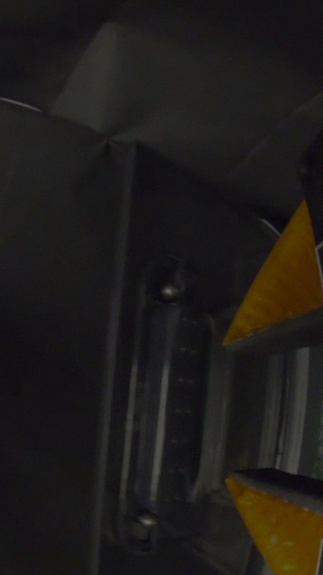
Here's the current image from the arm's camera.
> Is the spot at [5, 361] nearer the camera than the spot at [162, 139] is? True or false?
True
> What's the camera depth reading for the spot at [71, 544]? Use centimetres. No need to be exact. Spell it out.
Fifty-two centimetres
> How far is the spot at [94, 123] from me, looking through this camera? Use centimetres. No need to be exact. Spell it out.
Fifty-seven centimetres
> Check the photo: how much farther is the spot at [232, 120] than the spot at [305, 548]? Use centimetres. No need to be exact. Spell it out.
Fifty-three centimetres
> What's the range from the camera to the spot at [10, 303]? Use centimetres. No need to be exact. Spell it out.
Fifty-six centimetres
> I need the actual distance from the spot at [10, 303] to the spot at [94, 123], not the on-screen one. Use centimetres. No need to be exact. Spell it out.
Thirty-six centimetres
